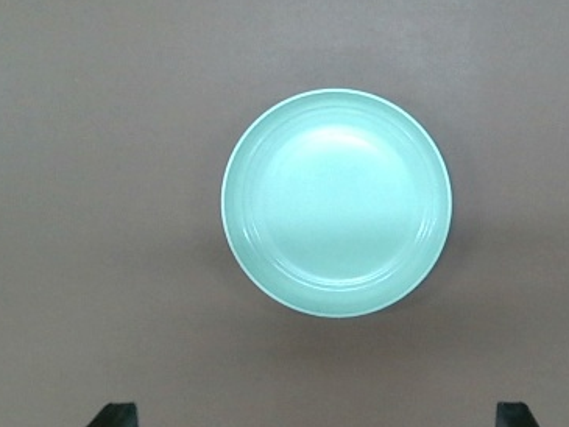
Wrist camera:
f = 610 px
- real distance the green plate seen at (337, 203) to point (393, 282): 3.3 inches
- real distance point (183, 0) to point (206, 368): 13.1 inches
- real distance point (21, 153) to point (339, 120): 11.4 inches
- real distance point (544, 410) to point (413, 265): 7.4 inches
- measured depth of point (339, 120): 20.4 inches
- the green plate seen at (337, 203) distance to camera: 20.9 inches
